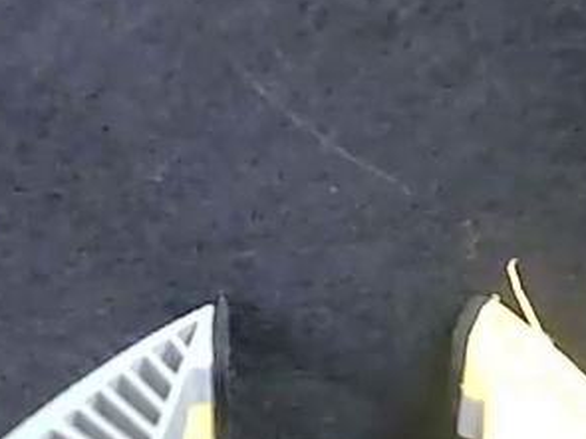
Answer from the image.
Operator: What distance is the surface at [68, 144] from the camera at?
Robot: Depth: 0.141 m.
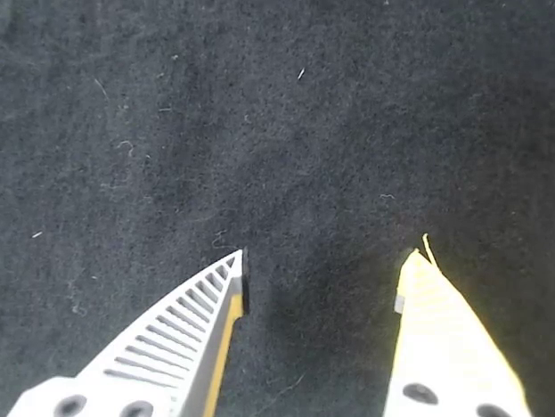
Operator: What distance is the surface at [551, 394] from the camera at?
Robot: Depth: 0.135 m.
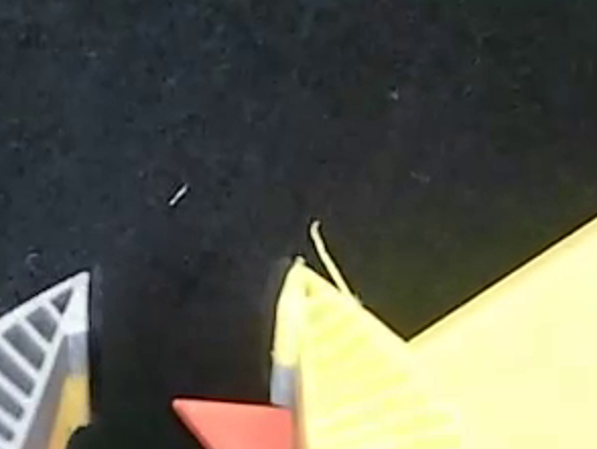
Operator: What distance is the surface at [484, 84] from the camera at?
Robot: Depth: 0.163 m.
